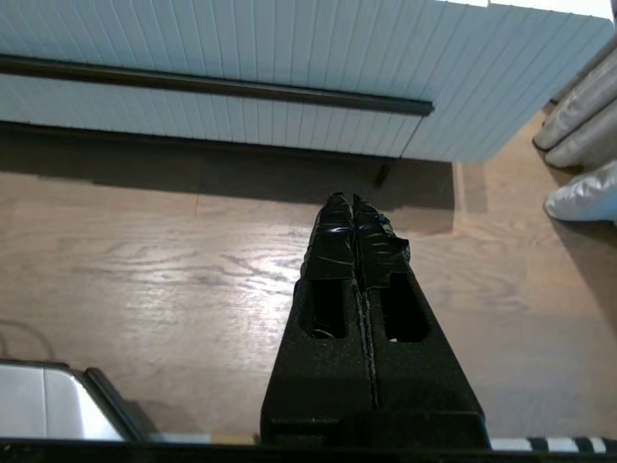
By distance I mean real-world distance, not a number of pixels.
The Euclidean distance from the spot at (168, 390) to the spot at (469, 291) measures 0.535 m.
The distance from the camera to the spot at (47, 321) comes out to 0.668 m.
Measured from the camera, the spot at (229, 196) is 0.769 m away.
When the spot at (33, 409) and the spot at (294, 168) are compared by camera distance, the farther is the spot at (294, 168).
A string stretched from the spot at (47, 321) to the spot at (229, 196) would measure 0.362 m.
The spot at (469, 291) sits 0.735 m from the camera.
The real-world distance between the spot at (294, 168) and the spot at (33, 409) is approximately 0.551 m.
